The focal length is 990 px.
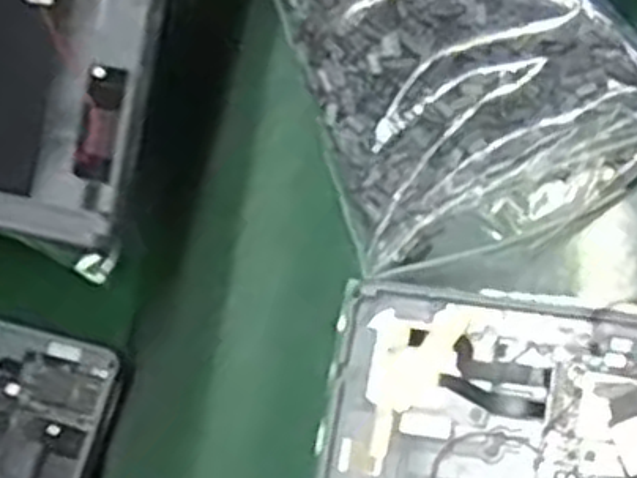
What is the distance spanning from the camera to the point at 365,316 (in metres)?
0.338

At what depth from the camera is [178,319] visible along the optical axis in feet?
1.437

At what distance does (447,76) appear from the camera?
1.391 feet

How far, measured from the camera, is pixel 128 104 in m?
0.372

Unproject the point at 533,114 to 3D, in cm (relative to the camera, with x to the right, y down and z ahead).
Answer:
(9.2, -5.4, 41.8)

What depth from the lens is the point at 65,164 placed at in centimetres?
38.4

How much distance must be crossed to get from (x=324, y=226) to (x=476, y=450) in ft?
0.478

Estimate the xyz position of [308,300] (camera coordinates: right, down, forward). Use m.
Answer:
(-0.002, 0.026, 0.428)

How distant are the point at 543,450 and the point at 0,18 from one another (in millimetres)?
252

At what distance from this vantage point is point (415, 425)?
324 millimetres

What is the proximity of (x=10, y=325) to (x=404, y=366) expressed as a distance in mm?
192

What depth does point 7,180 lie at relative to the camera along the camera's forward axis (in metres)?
0.394

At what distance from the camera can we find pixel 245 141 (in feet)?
1.485

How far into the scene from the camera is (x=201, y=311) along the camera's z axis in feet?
1.437

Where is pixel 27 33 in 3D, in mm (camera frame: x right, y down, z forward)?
(-100, -74, 396)

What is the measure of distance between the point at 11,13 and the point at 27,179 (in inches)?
2.41
